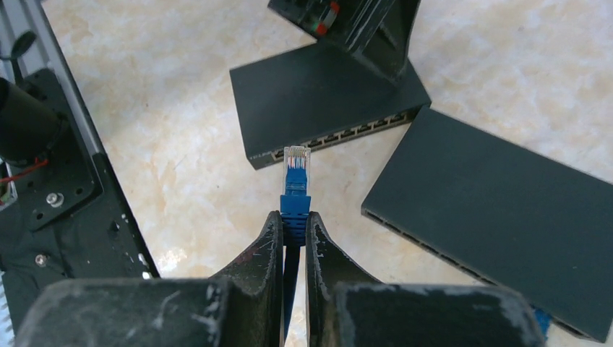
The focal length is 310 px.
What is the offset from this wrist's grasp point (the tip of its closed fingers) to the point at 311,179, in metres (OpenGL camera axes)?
(0.008, 0.017, -0.119)

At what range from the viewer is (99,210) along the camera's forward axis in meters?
0.286

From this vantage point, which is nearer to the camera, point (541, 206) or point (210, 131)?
point (541, 206)

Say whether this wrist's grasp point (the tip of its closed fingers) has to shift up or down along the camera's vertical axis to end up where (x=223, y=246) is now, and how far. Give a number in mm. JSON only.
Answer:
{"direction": "down", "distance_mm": 38}

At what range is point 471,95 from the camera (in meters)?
0.276

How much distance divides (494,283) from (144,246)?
272 mm

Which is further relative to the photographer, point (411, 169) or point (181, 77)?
point (181, 77)

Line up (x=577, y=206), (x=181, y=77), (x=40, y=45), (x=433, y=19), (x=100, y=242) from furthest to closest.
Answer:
(x=40, y=45)
(x=181, y=77)
(x=433, y=19)
(x=100, y=242)
(x=577, y=206)

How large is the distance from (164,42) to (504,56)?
1.190 feet

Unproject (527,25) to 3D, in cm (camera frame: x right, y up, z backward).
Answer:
(21.2, 14.4, -29.7)

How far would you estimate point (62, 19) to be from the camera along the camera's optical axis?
41.2 cm

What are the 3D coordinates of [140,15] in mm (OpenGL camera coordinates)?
(-210, 202, -391)

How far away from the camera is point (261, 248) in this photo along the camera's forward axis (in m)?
0.097

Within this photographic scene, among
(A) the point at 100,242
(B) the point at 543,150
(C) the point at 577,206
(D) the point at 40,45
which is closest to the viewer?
(C) the point at 577,206

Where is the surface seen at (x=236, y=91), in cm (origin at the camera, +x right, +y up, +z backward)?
(-6.5, 7.7, -28.6)

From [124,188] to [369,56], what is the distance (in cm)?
24.8

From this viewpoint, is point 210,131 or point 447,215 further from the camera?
point 210,131

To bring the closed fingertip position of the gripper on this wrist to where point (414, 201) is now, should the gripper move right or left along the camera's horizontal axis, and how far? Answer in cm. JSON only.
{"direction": "right", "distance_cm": 8.1}

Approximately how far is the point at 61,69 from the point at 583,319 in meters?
0.538

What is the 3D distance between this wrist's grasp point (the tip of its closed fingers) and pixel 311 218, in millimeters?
21

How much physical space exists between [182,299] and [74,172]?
335 millimetres

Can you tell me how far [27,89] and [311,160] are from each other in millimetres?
339

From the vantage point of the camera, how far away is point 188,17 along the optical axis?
0.375m

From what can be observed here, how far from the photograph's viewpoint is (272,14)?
1.165 feet

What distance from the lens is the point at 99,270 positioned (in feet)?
0.861

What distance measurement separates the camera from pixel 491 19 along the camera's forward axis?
0.305m

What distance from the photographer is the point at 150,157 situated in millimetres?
303
